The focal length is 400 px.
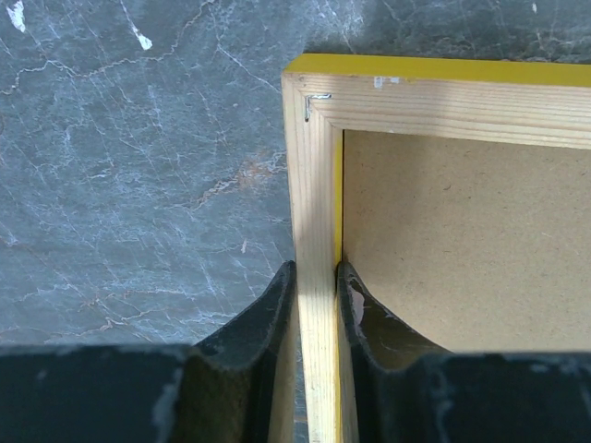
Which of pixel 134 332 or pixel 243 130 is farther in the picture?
pixel 134 332

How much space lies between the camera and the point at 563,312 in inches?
5.51

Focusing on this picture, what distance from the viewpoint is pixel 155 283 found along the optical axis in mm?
207

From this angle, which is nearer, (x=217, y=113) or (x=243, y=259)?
(x=217, y=113)

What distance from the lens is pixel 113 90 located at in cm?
14.8

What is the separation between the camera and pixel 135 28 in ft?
0.432

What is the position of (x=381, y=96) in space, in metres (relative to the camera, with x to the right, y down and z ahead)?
(0.023, -0.033, 0.104)

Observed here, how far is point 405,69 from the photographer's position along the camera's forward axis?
0.102 metres

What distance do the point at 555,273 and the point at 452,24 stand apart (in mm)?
90

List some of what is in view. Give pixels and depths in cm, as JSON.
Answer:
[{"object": "backing board", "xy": [526, 278], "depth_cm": 13.6}]

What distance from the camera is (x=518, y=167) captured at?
0.115 metres

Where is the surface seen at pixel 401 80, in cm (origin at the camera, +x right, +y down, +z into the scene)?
(2.7, -3.6, 10.0)

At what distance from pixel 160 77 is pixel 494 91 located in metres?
0.106

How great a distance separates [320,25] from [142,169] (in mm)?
93

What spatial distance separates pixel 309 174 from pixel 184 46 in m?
0.058

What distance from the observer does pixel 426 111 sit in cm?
10.3

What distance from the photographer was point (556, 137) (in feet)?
0.315

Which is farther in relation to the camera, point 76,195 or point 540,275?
point 76,195
